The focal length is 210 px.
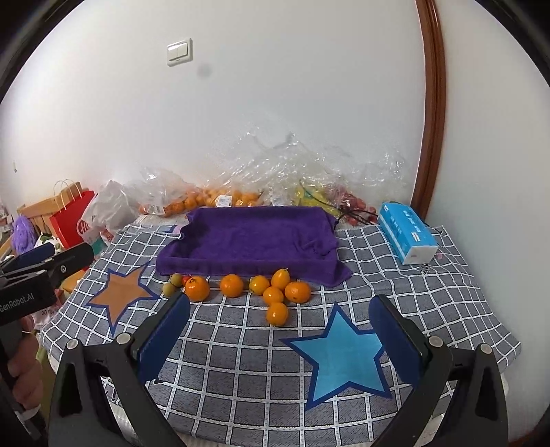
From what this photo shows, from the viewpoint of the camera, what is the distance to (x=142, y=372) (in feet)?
0.175

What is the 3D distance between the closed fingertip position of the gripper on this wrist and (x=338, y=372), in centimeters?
19.5

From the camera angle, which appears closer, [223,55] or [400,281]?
[400,281]

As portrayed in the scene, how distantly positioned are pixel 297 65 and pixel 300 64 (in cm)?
1.1

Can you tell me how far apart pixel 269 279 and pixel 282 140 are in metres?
0.417

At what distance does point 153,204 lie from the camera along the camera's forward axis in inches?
21.53

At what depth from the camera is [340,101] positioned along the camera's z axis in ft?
1.668

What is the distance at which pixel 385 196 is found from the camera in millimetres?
637

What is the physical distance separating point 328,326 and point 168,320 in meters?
0.271

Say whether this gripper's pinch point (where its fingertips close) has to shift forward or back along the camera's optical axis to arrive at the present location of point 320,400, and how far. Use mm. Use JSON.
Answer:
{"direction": "forward", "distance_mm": 74}

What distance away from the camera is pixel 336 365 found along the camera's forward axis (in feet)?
0.786

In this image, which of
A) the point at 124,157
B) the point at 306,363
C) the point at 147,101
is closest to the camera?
the point at 306,363

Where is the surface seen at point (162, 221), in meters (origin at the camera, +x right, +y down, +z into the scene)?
(-0.348, -0.037, 0.567)

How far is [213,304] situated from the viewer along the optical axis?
1.097 ft

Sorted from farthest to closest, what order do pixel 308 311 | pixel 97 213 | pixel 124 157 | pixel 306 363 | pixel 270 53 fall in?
pixel 124 157, pixel 97 213, pixel 270 53, pixel 308 311, pixel 306 363

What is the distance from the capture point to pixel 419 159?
0.578 metres

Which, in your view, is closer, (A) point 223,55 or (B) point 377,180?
(A) point 223,55

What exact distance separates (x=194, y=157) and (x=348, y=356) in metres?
0.673

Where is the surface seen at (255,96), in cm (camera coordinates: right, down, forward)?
(-6.8, -39.5, 51.3)

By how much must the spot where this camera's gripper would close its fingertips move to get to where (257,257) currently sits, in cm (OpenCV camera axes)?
(-4.5, 1.1, 30.0)

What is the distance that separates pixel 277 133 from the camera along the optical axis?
1.890 ft

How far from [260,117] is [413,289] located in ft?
1.897

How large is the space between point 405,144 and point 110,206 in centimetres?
102.3

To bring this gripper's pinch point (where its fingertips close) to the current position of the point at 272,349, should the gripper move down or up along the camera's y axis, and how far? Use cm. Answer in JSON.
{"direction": "down", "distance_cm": 12.3}

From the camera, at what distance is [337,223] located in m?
0.521

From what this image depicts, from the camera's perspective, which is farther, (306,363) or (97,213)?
(97,213)

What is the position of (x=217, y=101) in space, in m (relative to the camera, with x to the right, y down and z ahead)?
(-0.183, -0.392, 0.521)
